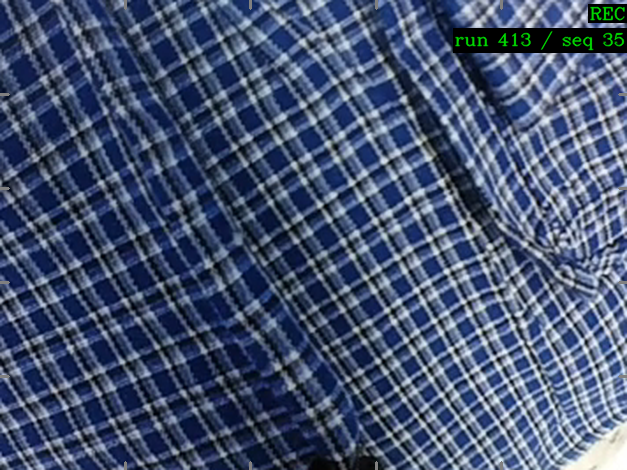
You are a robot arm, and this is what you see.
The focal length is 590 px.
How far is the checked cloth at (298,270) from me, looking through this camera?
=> 10.9 cm
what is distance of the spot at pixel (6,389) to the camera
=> 9.9 cm
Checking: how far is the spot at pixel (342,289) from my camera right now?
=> 11.1 cm
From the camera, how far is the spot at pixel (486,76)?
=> 9.6 cm
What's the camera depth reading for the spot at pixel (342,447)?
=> 10.7 cm
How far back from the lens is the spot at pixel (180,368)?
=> 10.4 cm
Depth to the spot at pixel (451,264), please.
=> 11.4 cm
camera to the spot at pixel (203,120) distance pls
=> 9.8 cm
